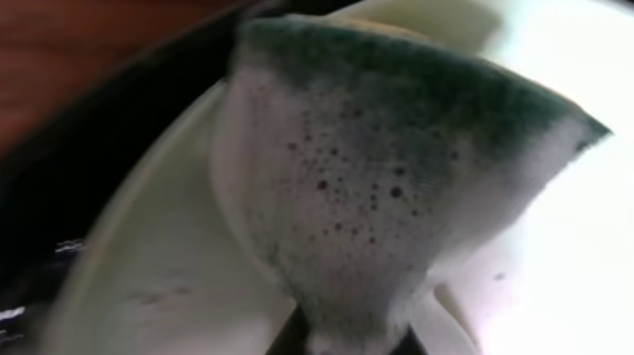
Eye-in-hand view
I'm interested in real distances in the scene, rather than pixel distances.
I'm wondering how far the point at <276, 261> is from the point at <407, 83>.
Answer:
Approximately 3.8 centimetres
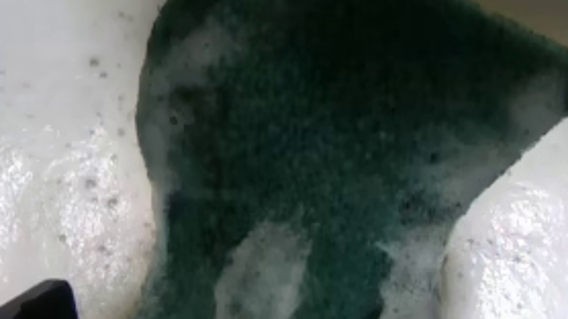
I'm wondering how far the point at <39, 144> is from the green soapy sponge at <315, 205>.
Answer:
Approximately 6.8 centimetres
